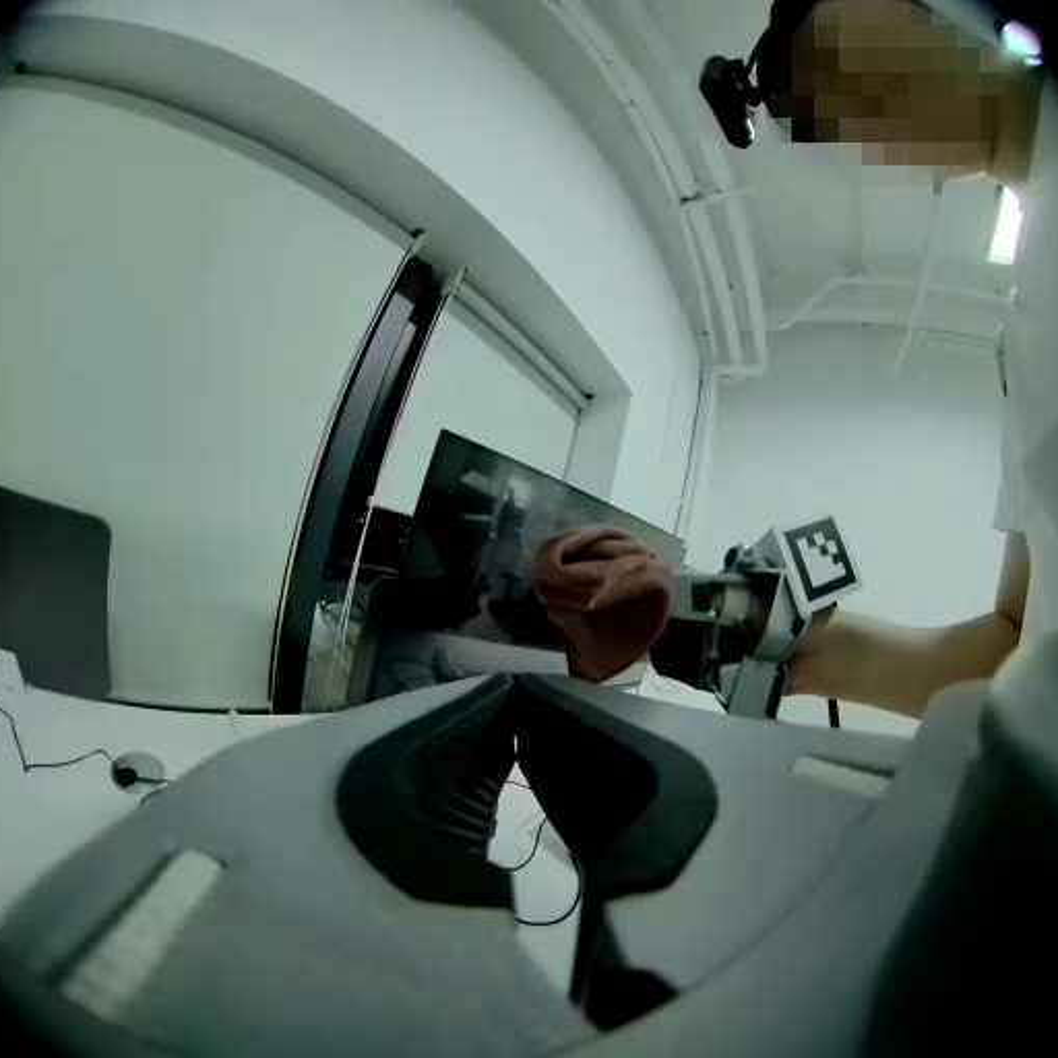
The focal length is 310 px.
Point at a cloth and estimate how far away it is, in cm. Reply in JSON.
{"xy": [604, 589], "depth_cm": 20.8}
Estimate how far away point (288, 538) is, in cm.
52.7
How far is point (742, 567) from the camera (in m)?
0.208
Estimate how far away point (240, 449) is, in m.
0.438
